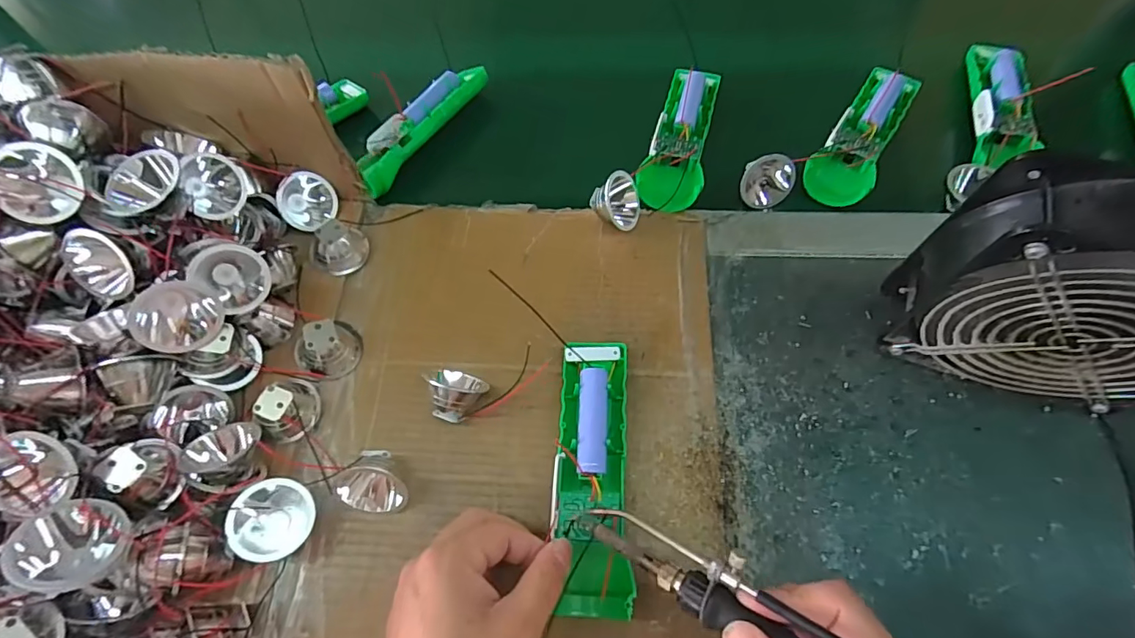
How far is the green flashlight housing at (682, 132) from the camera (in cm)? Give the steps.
Opposite edges: (687, 69), (663, 212)
Actual size ≈ 12.0 cm
Size in the image = √((687 - 663)² + (212 - 69)²) = 145 px
Focal length ≈ 520 px
Distance = focal length · actual size / size in the image = 520 · 12.0 / 145 = 43.0 cm
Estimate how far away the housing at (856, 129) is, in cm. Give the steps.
Opposite edges: (889, 69), (825, 205)
Actual size ≈ 12.3 cm
Size in the image = √((889 - 825)² + (205 - 69)²) = 150 px
Distance = focal length · actual size / size in the image = 520 · 12.3 / 150 = 42.6 cm
